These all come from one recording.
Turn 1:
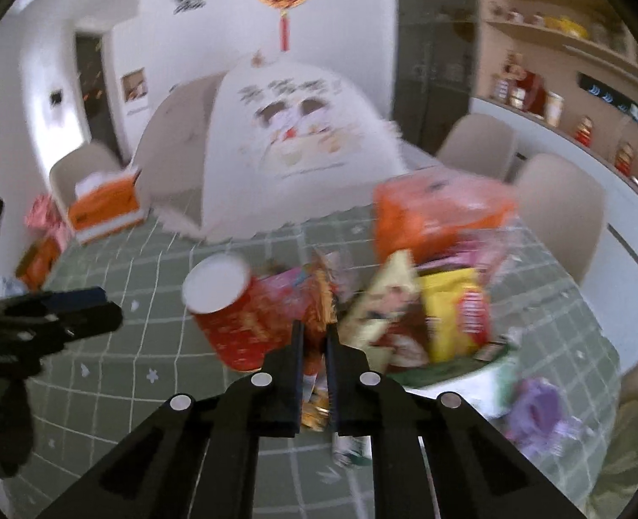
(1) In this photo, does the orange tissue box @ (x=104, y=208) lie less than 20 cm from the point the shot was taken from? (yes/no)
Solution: No.
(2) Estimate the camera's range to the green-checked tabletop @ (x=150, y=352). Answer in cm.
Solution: Roughly 21.7 cm.
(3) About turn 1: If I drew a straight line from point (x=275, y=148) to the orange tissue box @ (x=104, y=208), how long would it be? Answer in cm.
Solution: Roughly 31.5 cm.
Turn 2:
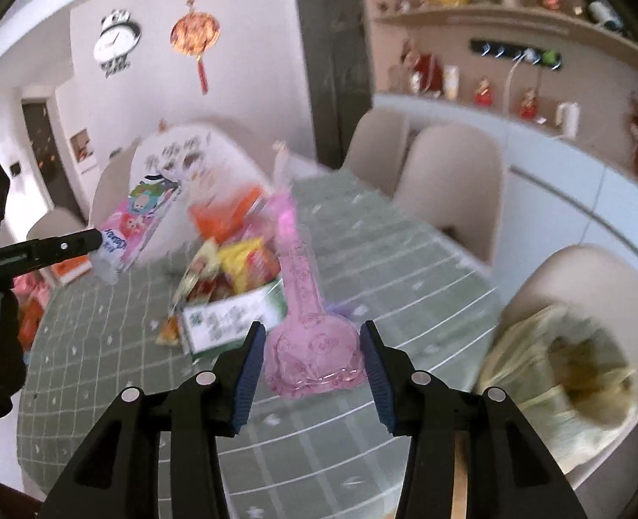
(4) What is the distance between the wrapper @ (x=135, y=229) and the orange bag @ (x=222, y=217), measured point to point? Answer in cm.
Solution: Roughly 15.5 cm.
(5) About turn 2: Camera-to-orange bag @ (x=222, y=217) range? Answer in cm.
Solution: Roughly 33.5 cm.
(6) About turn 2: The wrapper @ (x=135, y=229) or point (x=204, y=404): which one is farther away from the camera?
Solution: The wrapper @ (x=135, y=229).
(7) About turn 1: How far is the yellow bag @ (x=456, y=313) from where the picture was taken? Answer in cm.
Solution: Roughly 19.3 cm.
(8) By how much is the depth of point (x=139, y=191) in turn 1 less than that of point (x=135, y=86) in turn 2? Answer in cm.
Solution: 88.1 cm.
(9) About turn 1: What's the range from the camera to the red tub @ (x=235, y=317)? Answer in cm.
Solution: Roughly 15.5 cm.
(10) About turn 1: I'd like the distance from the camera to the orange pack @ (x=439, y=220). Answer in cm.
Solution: Roughly 17.7 cm.
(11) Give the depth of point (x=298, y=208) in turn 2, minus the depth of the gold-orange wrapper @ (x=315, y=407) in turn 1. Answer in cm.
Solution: 41.9 cm.
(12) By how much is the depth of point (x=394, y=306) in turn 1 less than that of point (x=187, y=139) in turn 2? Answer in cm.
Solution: 37.0 cm.
